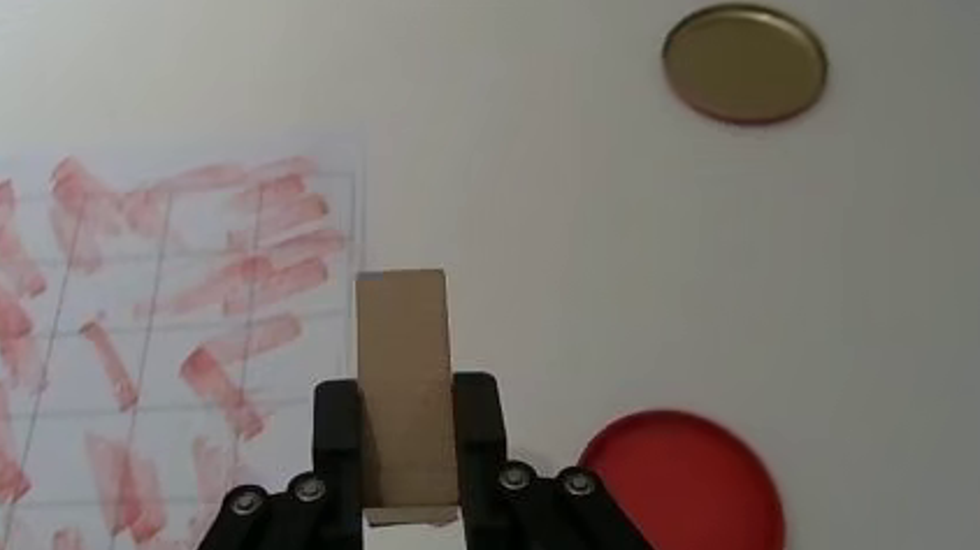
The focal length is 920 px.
Grasp planning: width of the brass-coloured disc (cm)? 6.6
Actual length of the stamp, please. Use cm. 4.2
Does the stamp fit in 3 cm of space side to side? yes
